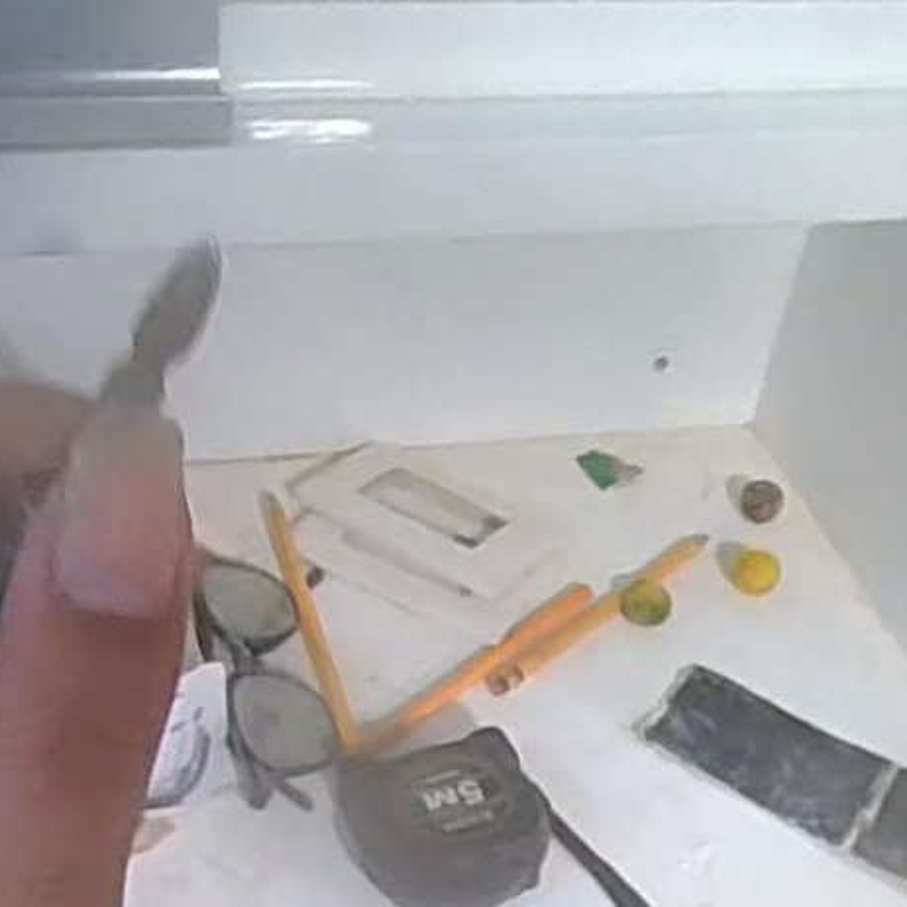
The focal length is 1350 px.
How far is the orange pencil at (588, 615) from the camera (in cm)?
62.6
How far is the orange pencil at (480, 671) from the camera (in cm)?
59.7
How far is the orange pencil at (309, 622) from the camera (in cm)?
60.7
